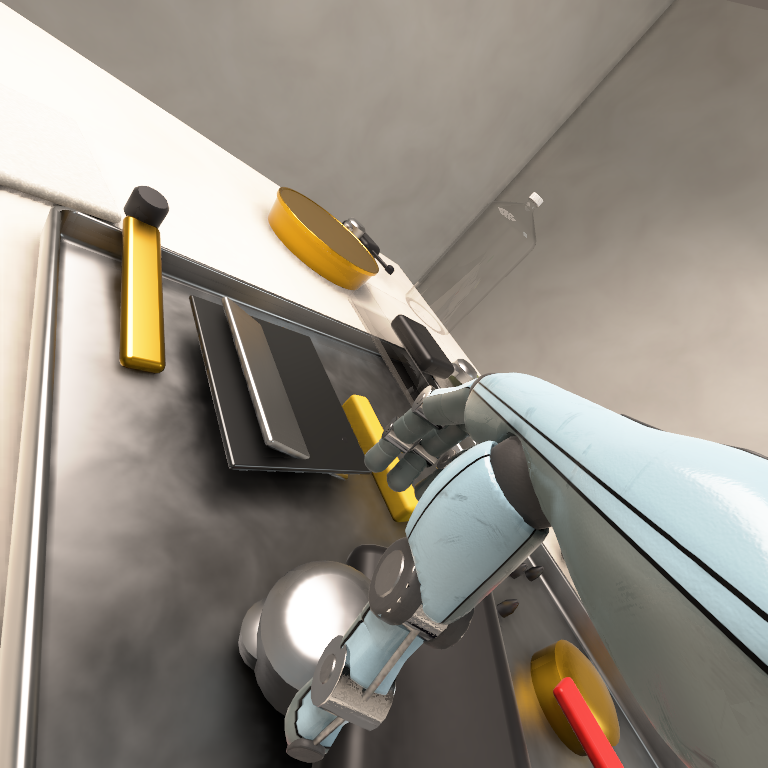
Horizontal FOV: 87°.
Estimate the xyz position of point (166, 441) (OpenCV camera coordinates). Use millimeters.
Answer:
(-163, 43, 302)

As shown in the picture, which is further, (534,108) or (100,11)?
(534,108)

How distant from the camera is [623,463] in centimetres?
7.0

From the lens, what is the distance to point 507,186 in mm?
2750

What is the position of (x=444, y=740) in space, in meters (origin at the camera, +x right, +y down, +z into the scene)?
(0.031, 0.183, 0.207)

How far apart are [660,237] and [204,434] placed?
2.492 metres

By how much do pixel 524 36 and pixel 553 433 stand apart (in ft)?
9.078

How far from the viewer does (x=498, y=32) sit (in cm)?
201.2

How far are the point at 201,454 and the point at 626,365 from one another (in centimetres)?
224.7

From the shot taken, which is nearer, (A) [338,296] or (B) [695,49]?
(A) [338,296]

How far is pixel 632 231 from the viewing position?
7.150ft

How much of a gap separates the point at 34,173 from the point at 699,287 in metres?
2.427

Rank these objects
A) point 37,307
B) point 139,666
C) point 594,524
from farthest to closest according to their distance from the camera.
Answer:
point 37,307
point 139,666
point 594,524

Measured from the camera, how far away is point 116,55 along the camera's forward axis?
1519 millimetres

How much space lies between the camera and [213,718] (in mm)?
208

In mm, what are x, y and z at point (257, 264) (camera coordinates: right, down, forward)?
(-201, -190, 642)

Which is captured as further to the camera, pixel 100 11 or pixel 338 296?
pixel 100 11

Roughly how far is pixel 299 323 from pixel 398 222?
88.74 inches

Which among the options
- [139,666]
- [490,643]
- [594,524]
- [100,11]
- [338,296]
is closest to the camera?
[594,524]

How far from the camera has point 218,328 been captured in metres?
0.384

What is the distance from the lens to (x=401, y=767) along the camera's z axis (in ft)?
0.632

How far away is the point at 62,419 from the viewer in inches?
10.27
